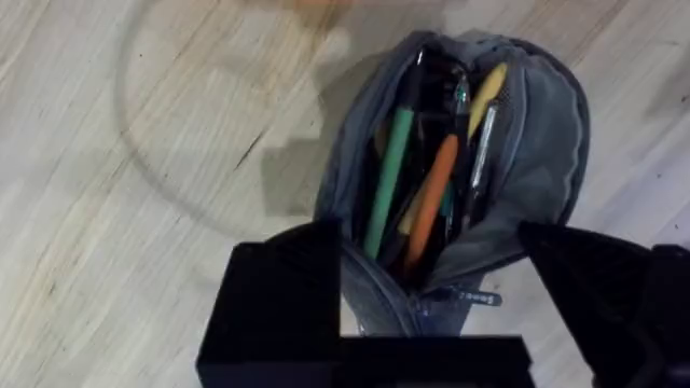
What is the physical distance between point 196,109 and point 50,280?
164mm

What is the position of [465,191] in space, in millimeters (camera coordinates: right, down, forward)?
(72, -4, 230)

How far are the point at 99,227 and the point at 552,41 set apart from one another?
324 mm

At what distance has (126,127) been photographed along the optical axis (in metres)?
0.249

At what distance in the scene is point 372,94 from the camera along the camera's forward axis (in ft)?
0.698

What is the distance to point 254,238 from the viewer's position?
0.278 meters

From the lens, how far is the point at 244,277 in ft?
0.455

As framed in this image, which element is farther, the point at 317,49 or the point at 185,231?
the point at 185,231

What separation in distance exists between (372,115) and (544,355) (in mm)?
260

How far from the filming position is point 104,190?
260mm

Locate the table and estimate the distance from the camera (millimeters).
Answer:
(128, 237), 271 millimeters

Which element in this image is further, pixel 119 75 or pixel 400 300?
pixel 119 75

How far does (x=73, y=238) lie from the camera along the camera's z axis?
26.8 cm

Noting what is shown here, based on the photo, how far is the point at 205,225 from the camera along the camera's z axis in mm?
273

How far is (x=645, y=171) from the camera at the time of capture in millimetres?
284

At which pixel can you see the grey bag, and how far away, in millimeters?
[539,140], 210 millimeters

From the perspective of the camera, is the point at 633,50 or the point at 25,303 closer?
the point at 633,50

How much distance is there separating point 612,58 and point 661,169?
9.3 centimetres

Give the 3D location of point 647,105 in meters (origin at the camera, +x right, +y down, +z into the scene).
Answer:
(0.209, -0.064, 0.269)
